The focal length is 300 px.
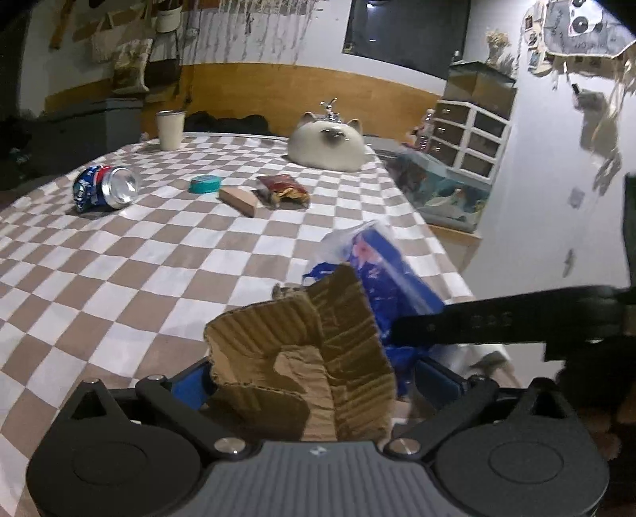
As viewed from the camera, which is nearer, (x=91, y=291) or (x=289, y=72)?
(x=91, y=291)

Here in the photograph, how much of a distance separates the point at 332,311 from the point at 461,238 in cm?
119.7

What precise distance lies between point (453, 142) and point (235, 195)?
102.6cm

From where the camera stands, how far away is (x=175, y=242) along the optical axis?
0.279m

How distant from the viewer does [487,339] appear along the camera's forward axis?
0.378 feet

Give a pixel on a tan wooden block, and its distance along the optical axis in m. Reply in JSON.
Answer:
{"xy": [237, 200], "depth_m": 0.364}

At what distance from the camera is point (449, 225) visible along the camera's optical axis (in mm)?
1151

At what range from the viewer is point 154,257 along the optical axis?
253 millimetres

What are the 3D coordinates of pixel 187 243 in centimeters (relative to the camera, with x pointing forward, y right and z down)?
(27.9, -13.2, -4.8)

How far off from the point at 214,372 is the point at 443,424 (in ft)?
0.292

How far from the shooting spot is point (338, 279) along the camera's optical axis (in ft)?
0.509

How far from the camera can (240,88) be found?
129.8cm

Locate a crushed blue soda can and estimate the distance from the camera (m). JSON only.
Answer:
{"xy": [105, 189], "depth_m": 0.292}

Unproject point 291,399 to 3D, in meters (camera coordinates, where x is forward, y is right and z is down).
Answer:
(0.111, -0.010, 0.043)

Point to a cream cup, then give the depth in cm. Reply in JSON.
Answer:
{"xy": [170, 129], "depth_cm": 60.2}

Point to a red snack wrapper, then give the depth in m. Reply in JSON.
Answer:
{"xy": [283, 191], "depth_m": 0.374}

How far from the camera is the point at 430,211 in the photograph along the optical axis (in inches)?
45.11

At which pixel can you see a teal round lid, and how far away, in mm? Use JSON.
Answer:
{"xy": [205, 183], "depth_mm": 398}

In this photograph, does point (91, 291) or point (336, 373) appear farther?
point (91, 291)

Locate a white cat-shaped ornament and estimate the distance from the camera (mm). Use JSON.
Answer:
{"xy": [325, 145], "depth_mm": 575}

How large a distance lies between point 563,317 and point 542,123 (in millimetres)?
1111

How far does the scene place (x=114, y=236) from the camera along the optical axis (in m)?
0.270

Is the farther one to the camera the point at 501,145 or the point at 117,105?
the point at 117,105
